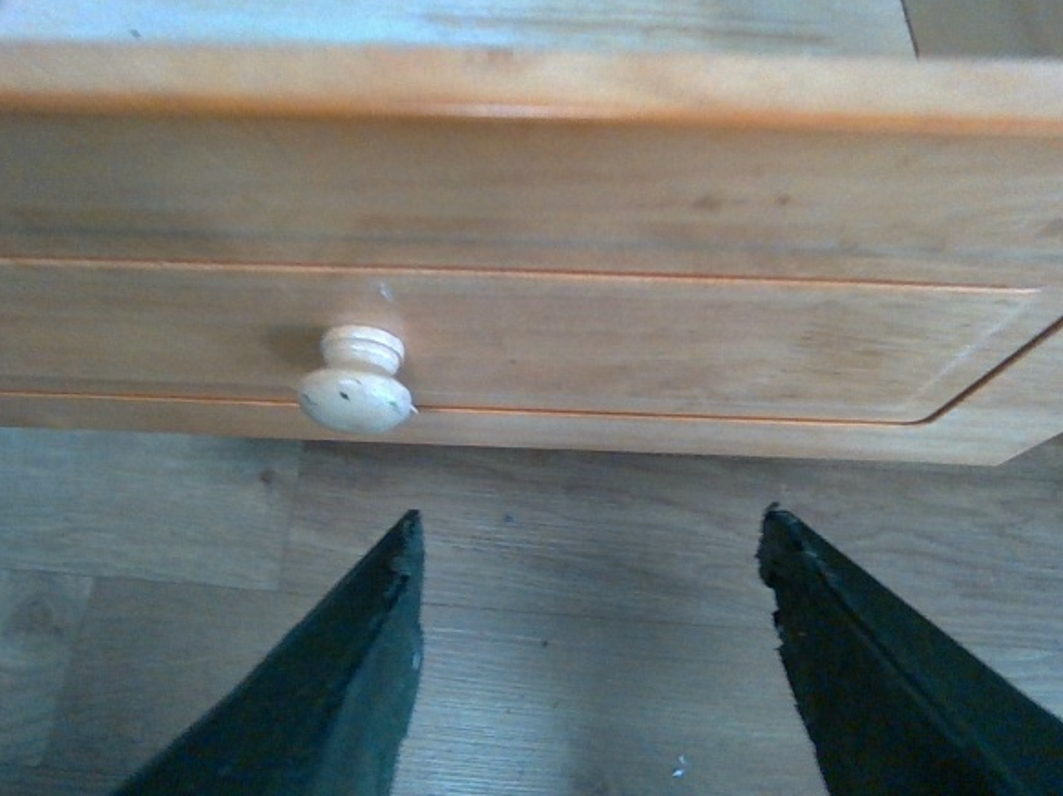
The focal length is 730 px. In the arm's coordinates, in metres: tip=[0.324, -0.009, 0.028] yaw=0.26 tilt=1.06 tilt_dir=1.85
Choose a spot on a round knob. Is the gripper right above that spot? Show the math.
Round knob: at (357, 378)
Going straight down, the gripper lands at: (558, 731)
Gap right in the image ~ -0.044 m
Gap up in the image ~ 0.042 m
Image right, in the arm's axes = (cos(yaw), sin(yaw)) = (cos(0.26), sin(0.26)) = (0.966, 0.257)
Image up, in the arm's axes = (-sin(yaw), cos(yaw)) = (-0.257, 0.966)
Move = gap right * image right + gap up * image up = -0.044 * (0.966, 0.257) + 0.042 * (-0.257, 0.966) = (-0.053, 0.029) m
Target = tip + move = (0.324, -0.009) + (-0.053, 0.029) = (0.271, 0.020) m
Distance to move = sqrt((-0.053)**2 + 0.029**2) = 0.060 m
Lined up (within 0.02 m)? 0.060 >= 0.02, so no
